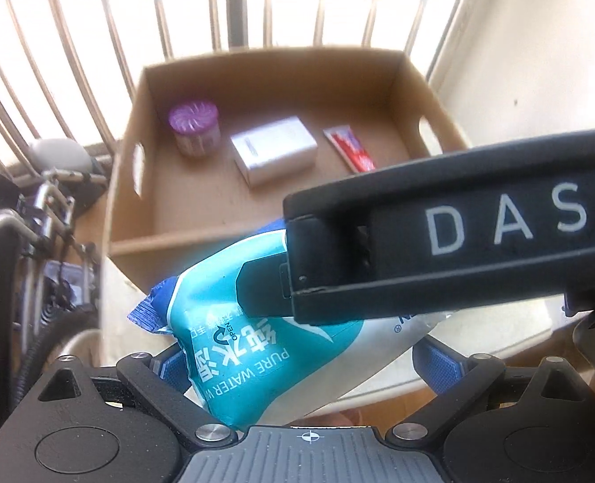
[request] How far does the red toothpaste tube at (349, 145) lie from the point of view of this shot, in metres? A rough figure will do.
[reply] Approximately 0.43 m
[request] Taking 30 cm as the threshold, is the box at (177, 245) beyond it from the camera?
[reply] No
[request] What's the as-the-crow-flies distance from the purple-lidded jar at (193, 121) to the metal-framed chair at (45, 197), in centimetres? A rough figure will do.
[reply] Approximately 39 cm
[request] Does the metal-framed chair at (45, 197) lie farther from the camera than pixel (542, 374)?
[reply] Yes
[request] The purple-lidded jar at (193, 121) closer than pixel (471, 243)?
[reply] No
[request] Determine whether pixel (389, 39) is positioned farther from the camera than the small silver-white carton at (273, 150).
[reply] Yes
